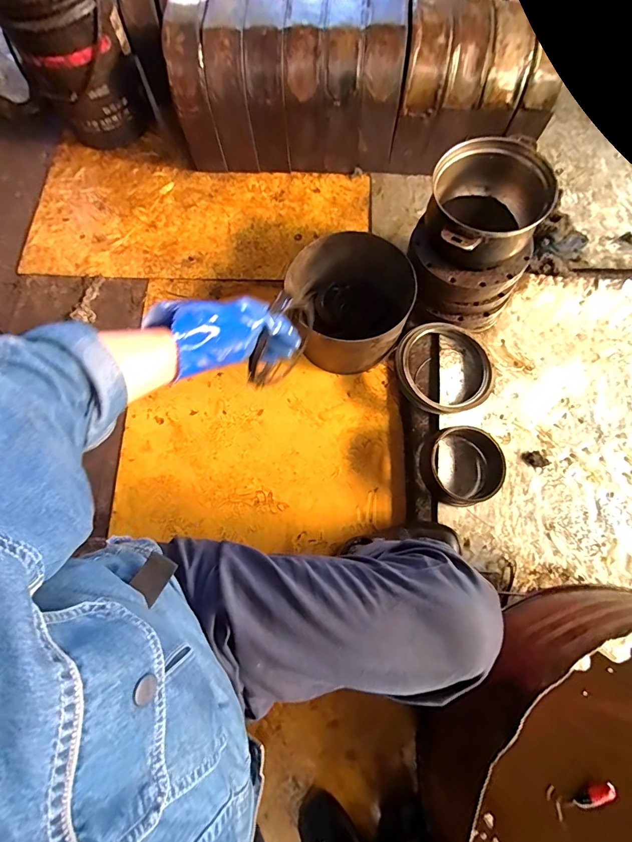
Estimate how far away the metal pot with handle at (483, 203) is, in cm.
76.7
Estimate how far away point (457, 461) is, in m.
0.739
